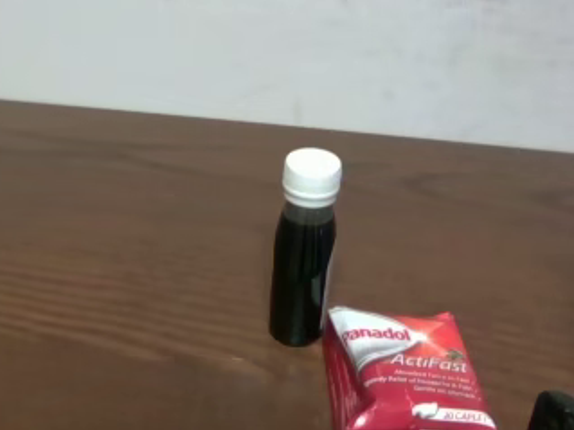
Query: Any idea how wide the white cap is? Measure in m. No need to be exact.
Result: About 0.03 m, judging by the image.
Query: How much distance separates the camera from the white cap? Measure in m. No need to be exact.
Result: Maybe 0.30 m.
